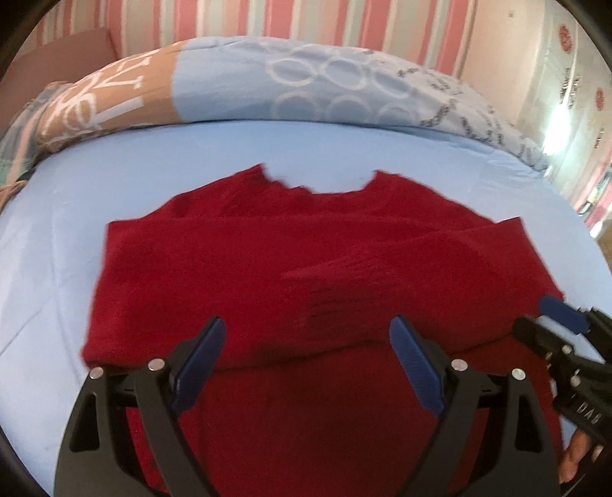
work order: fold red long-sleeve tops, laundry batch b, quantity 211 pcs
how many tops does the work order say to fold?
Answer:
it says to fold 211 pcs.
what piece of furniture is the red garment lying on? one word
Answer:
bed
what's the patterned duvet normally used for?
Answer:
keeping warm in bed
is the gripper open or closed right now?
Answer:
the gripper is open.
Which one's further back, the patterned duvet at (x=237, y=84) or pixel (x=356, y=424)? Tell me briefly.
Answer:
Looks like the patterned duvet at (x=237, y=84).
